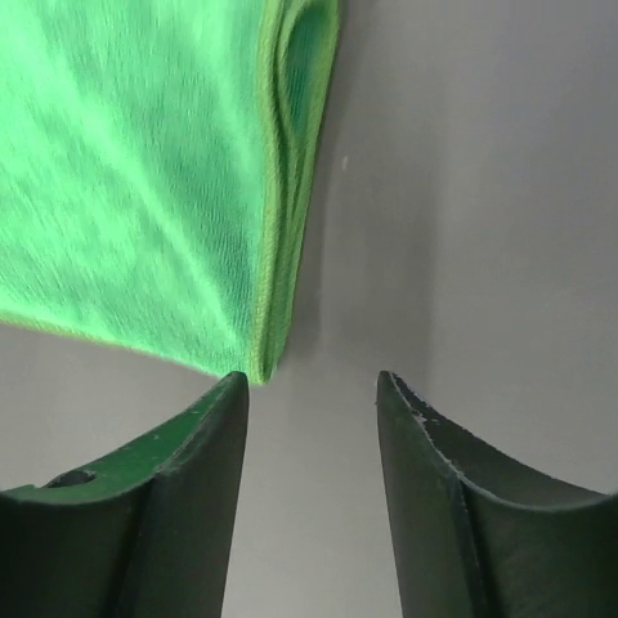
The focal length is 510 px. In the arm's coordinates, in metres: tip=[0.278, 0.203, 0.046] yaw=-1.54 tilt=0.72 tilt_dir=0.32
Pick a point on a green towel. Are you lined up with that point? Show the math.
Green towel: at (113, 151)
Spot straight below the gripper: (334, 353)
Offset right in the picture ≈ -0.074 m
Offset up in the picture ≈ 0.068 m
Picture right, in the arm's axes = (cos(yaw), sin(yaw)) = (cos(-1.54), sin(-1.54)) = (0.031, -1.000)
Picture up, in the arm's axes = (-sin(yaw), cos(yaw)) = (1.000, 0.031)
Move = offset right · picture right + offset up · picture up = -0.074 · (0.031, -1.000) + 0.068 · (1.000, 0.031) = (0.066, 0.076) m
Goal = tip + move = (0.278, 0.203) + (0.066, 0.076) = (0.344, 0.279) m
Length of the move = √(0.066² + 0.076²) = 0.101 m
Lined up (within 0.02 m)? 0.101 ≥ 0.02, so no
